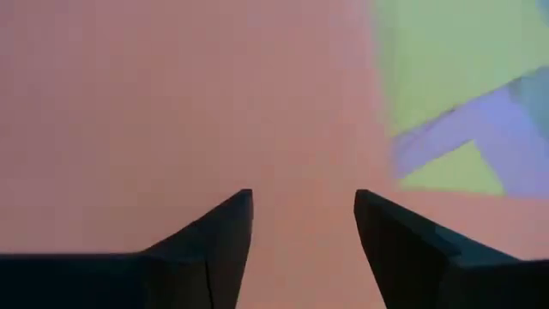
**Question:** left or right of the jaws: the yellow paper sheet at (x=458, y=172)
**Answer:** right

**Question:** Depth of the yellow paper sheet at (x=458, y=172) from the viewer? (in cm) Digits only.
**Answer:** 21.4

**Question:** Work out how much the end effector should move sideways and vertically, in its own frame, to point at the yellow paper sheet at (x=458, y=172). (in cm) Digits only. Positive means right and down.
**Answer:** (13.0, 2.8)

